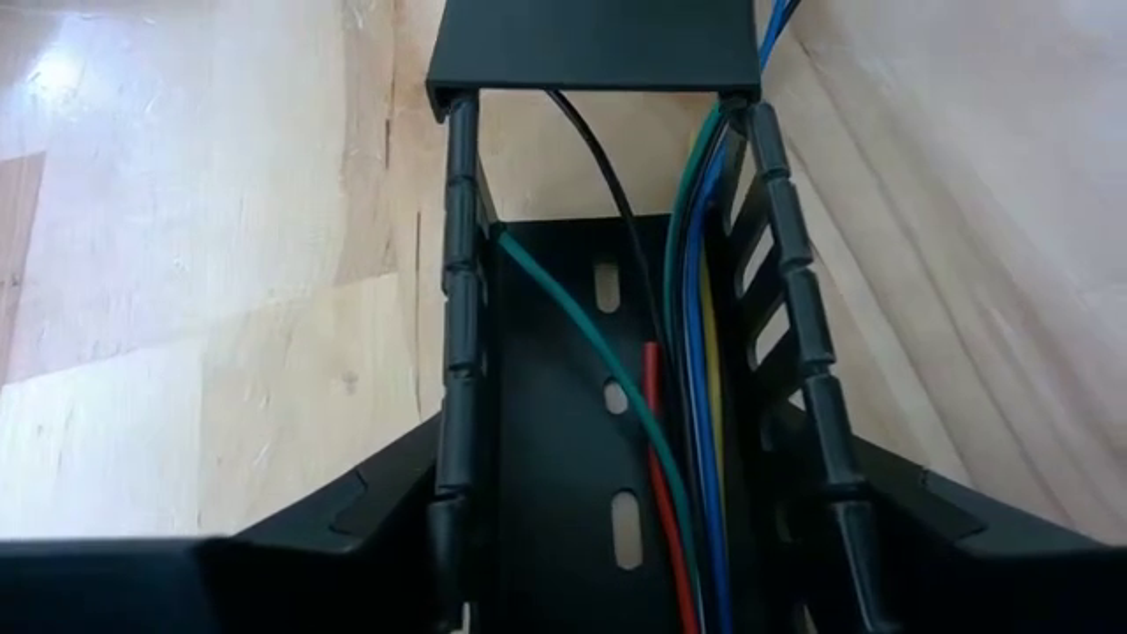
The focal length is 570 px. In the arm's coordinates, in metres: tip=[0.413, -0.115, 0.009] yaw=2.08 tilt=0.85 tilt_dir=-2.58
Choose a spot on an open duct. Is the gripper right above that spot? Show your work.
Open duct: pixel (546, 511)
Where the gripper would land: (621, 421)
Gap right in the image ≈ -0.014 m
Gap up in the image ≈ -0.017 m
Image right, in the arm's axes = (cos(yaw), sin(yaw)) = (cos(2.08), sin(2.08)) = (-0.487, 0.873)
Image up, in the arm's axes = (-sin(yaw), cos(yaw)) = (-0.873, -0.487)
Move = gap right · image right + gap up · image up = -0.014 · (-0.487, 0.873) + (-0.017) · (-0.873, -0.487) = (0.022, -0.004) m
Goal = tip + move = (0.413, -0.115) + (0.022, -0.004) = (0.435, -0.119) m
Length of the move = √(0.022² + (-0.004)²) = 0.022 m
Lined up (within 0.02 m)? 0.022 ≥ 0.02, so no
